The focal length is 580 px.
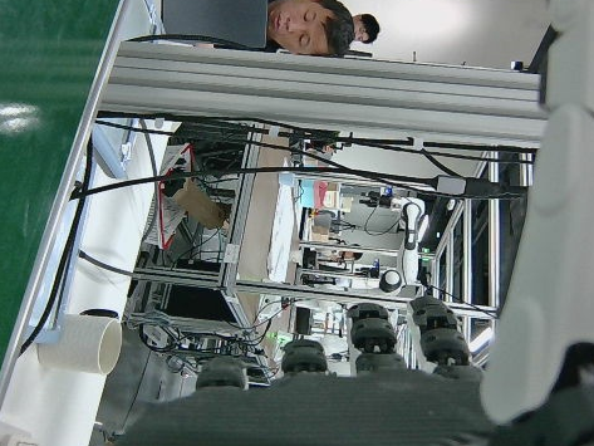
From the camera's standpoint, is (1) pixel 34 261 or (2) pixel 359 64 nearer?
(1) pixel 34 261

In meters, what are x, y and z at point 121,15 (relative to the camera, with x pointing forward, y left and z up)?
(0.385, 0.115, 0.136)

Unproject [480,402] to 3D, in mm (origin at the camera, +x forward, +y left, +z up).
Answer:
(103, -33, -32)

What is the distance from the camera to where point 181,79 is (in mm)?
524

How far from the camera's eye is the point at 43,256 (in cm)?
31.6

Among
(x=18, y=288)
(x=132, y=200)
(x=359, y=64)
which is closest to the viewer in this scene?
(x=18, y=288)

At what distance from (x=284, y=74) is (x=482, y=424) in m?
0.459

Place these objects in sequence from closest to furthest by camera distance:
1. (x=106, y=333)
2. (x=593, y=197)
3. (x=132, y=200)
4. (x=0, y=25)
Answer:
(x=593, y=197), (x=0, y=25), (x=106, y=333), (x=132, y=200)

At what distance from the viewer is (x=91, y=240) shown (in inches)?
39.64

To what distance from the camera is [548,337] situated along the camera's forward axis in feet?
0.257

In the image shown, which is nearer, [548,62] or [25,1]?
[548,62]

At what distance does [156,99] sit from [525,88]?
327 millimetres

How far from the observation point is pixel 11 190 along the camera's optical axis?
0.922ft

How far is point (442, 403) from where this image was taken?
0.344 feet

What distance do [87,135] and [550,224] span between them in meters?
0.326

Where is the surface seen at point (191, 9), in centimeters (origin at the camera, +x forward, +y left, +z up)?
(122.5, 22.1, 44.7)

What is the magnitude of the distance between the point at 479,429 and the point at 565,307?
0.093 feet

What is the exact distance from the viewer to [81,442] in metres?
1.045

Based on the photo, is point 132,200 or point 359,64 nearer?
point 359,64

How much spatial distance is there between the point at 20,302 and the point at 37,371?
0.642m

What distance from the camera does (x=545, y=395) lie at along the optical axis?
0.078m

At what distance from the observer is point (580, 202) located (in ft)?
0.259

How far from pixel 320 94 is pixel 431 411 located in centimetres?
43.6
